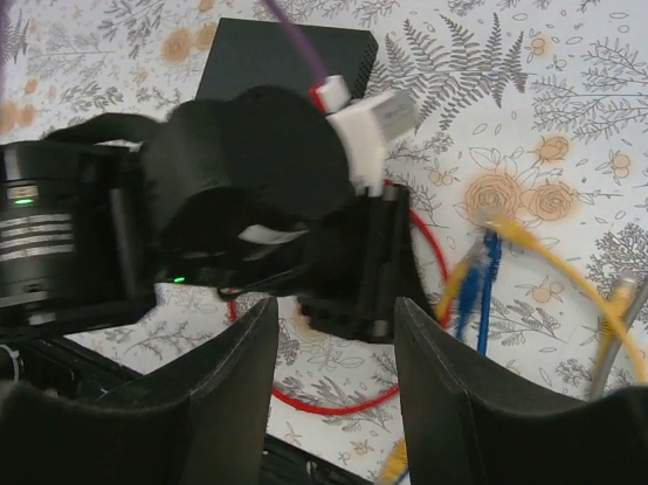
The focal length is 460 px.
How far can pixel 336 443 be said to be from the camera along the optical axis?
1.203ft

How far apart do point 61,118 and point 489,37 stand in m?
0.48

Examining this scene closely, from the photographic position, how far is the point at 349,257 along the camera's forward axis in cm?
26.4

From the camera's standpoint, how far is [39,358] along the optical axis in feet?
1.67

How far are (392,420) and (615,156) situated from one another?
25.1 cm

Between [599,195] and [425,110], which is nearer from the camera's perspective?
[599,195]

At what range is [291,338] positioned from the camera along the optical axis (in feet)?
1.30

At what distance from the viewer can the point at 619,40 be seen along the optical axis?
0.32 metres

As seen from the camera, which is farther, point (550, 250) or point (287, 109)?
point (550, 250)

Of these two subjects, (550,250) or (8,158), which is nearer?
(8,158)

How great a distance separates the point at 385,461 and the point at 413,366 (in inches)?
11.01

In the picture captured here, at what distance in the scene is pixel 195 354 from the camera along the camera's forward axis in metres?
0.10

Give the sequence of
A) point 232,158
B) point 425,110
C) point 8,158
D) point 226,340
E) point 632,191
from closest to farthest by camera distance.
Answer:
1. point 226,340
2. point 232,158
3. point 8,158
4. point 632,191
5. point 425,110

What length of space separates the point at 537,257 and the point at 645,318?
77 millimetres

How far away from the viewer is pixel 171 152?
0.17 metres

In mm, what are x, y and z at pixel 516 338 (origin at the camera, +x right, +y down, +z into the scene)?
(138, 69, 322)

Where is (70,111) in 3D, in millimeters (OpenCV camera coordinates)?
(-298, -154, 550)

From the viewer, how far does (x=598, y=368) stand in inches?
11.66

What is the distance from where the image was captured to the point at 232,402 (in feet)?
0.29

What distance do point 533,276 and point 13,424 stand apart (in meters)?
0.34

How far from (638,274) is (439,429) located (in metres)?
0.29

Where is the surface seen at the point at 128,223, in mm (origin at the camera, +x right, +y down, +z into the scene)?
(-83, -8, 197)

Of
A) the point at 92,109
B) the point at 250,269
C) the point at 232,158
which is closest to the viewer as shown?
the point at 232,158
